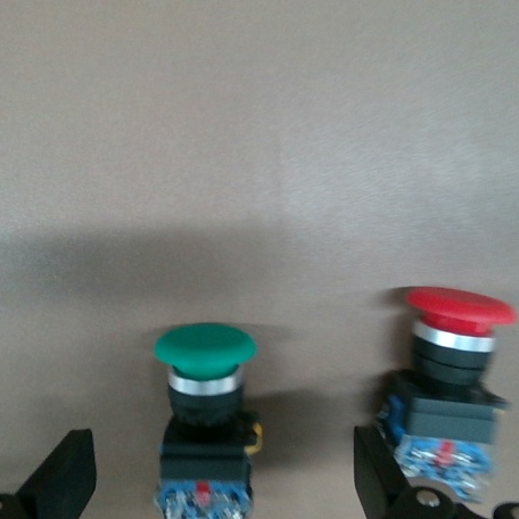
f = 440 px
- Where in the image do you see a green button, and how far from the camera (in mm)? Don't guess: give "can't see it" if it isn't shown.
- (207,428), 165 mm
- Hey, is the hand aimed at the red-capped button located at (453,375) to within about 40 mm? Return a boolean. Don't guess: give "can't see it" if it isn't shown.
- False
